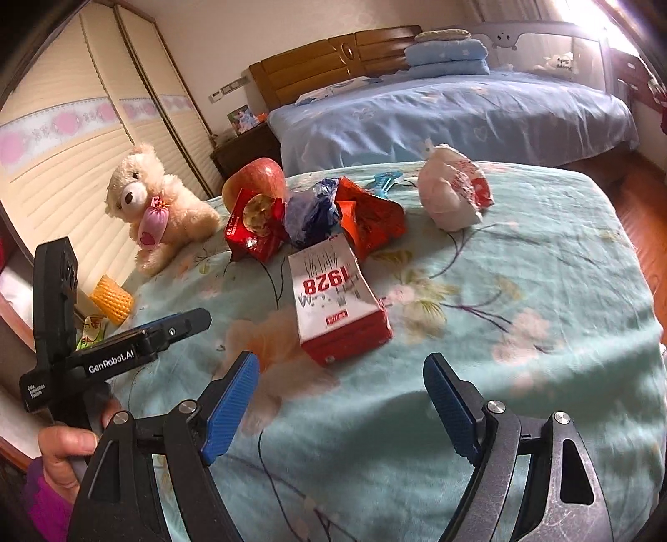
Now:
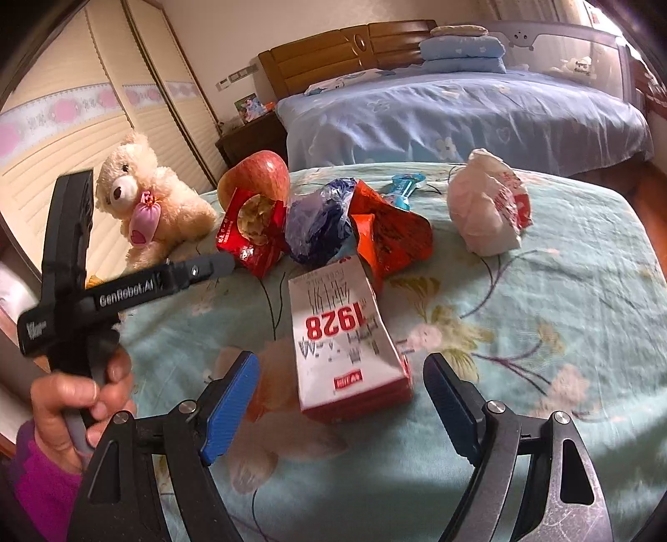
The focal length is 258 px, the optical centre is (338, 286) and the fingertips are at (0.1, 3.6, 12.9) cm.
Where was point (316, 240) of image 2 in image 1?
[310, 227]
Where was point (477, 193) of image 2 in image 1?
[437, 178]
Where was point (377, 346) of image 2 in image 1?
[358, 292]
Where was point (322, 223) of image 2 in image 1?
[315, 212]
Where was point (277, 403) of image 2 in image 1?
[280, 356]
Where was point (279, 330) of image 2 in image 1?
[281, 301]
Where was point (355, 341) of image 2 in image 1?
[342, 292]
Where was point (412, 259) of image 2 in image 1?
[389, 237]
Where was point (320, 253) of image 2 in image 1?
[314, 238]
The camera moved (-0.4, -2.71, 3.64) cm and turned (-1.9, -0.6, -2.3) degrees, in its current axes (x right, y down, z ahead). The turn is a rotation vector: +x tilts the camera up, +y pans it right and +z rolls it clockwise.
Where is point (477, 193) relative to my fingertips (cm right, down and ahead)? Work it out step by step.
Match in image 1: (437, 178)
Lens distortion: too large to triangulate
Depth ~ 13.0 cm
Right of the camera ~ 8.3 cm
Down from the camera ~ -5.5 cm
Offset = (right, down, depth) - fingertips = (8.3, -5.5, 13.0) - (0.1, 3.6, 12.9) = (8.2, -9.1, 0.1) cm
Between the fingers? no
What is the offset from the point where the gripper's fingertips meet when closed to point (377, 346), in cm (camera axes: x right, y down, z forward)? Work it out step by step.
Match in image 1: (358, 292)
Lens distortion: small
With the camera's turn undone = (358, 292) rotated by (1.9, 0.6, 2.3) degrees = (361, 284)
Shift in y = 284 - 346 = -62 px
Pixels from centre = 284 - 286 = -2 px
Depth = (focal length * move down - pixels from centre * move ahead) / shift = (258 * (-2.71) - (-2) * 3.64) / (-62) = (-699.18 - (-7.28)) / (-62) = -691.9 / (-62) = 11.2 cm
Right of the camera = (x - centre x) * depth / focal length = (377 - 338) * 11.2 / 258 = 1.7 cm
Down from the camera = (y - centre y) * depth / focal length = (346 - 286) * 11.2 / 258 = 2.6 cm
Offset = (right, down, depth) - fingertips = (1.7, 2.6, 11.2) - (0.1, 3.6, 12.9) = (1.6, -1.0, -1.7) cm
Between the fingers? maybe
